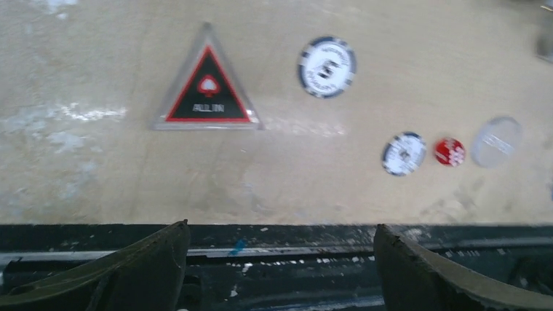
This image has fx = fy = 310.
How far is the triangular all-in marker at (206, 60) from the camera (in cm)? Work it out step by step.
Actual size: about 6.2 cm
Edges: (206, 23), (207, 128)
Apparent size = sqrt((207 - 206)^2 + (128 - 23)^2) = 105 px
Depth = focal length * actual size / apparent size = 310 * 6.2 / 105 = 18.3 cm
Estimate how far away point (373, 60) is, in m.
0.22
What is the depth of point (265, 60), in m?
0.20
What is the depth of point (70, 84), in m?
0.17
